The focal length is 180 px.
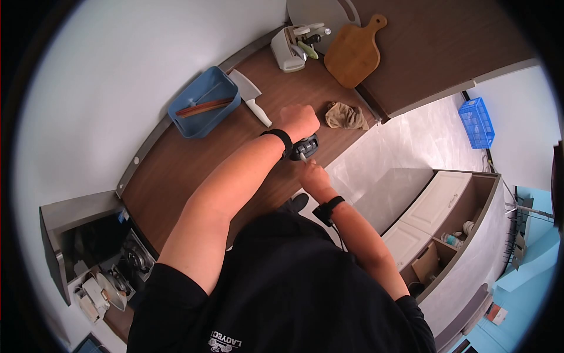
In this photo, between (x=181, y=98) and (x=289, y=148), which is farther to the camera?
(x=181, y=98)

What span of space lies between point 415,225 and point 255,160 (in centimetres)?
136.8

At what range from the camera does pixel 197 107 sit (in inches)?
21.96

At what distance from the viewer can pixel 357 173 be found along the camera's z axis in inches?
56.26

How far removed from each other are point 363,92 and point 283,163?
424 mm

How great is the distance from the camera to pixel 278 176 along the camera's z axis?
599 mm

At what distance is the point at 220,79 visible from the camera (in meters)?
0.567

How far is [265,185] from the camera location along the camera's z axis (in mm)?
591

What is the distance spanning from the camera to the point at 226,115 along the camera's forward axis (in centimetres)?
56.3

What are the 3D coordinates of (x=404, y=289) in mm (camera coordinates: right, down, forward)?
(225, 202, 258)

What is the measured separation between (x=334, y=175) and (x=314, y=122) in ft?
3.408

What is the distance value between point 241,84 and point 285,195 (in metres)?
0.446

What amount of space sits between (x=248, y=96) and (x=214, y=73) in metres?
0.162

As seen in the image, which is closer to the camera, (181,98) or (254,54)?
(181,98)

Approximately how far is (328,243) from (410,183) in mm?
1531

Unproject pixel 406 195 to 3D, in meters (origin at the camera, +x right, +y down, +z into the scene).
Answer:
(1.093, 0.087, 1.437)

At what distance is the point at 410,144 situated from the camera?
4.688ft

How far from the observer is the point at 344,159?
1392 mm

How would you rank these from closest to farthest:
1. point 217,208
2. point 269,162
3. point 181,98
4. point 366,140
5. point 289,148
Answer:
point 217,208, point 269,162, point 289,148, point 181,98, point 366,140

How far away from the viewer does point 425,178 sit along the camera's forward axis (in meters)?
1.464

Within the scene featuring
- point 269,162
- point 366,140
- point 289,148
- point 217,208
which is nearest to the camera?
point 217,208

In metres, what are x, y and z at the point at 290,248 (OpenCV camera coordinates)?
(0.002, 0.110, 0.310)
